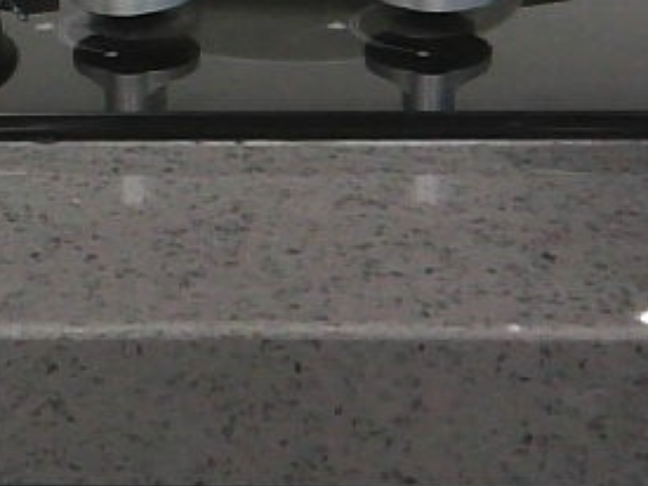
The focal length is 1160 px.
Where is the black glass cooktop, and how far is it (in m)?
(43, 24), 0.837 m
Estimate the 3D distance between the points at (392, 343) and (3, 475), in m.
0.087
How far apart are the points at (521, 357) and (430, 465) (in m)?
0.032
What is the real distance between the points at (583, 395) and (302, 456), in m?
0.059
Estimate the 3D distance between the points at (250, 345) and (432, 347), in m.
0.036
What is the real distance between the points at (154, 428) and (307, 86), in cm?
63.2
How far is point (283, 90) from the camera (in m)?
0.864
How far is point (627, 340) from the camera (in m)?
0.231
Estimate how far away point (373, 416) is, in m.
0.238
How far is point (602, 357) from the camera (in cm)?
23.2
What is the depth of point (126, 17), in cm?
36.2
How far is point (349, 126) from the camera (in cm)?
31.0
